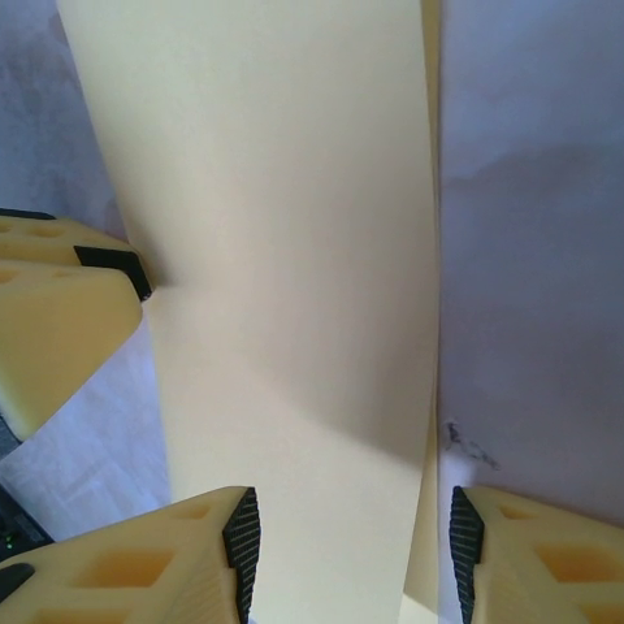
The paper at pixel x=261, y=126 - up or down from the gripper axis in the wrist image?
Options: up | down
up
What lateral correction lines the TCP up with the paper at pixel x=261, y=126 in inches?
left: 0.7 inches
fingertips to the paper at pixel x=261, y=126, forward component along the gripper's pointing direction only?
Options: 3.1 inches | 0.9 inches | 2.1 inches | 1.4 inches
1.4 inches
